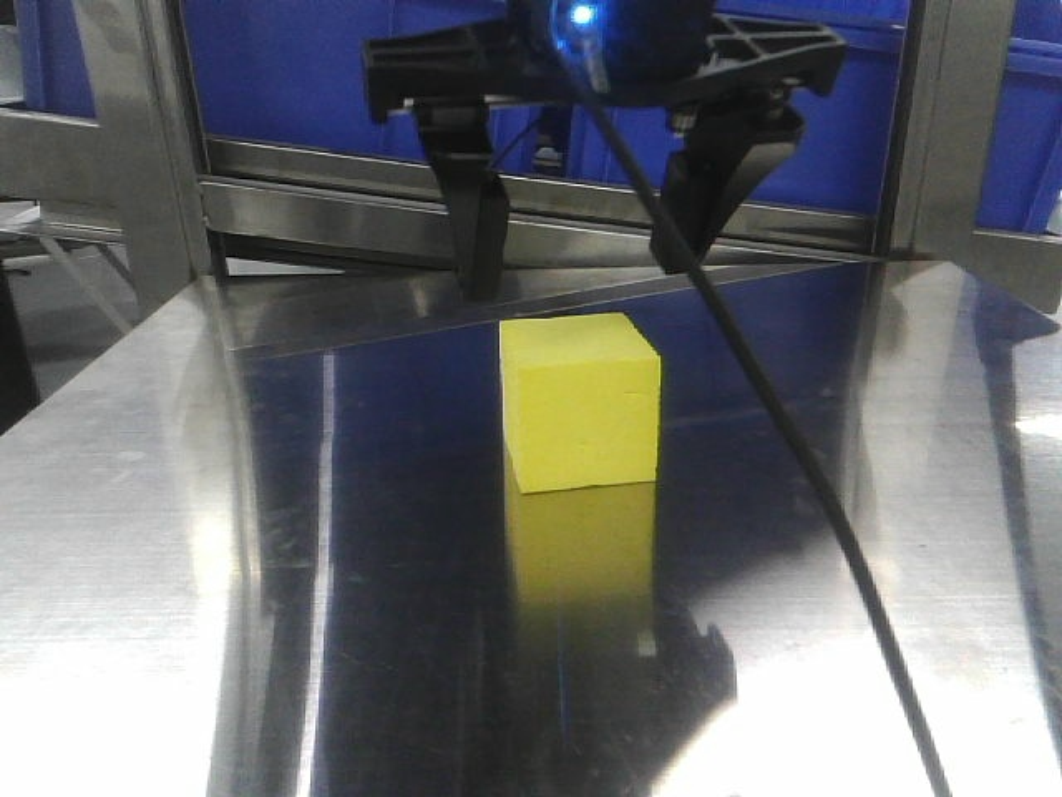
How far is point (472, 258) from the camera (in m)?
0.295
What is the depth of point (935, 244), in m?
0.674
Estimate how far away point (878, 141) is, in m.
0.696
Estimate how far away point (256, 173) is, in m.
0.697
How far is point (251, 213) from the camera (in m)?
0.669
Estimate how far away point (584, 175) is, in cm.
74.0
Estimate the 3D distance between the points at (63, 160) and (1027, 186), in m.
0.851
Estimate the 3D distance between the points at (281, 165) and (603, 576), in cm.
49.4
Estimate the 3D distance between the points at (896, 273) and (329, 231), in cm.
48.0
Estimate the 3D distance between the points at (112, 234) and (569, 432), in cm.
58.1
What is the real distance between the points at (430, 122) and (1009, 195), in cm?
69.1
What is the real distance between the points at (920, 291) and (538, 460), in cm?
48.9
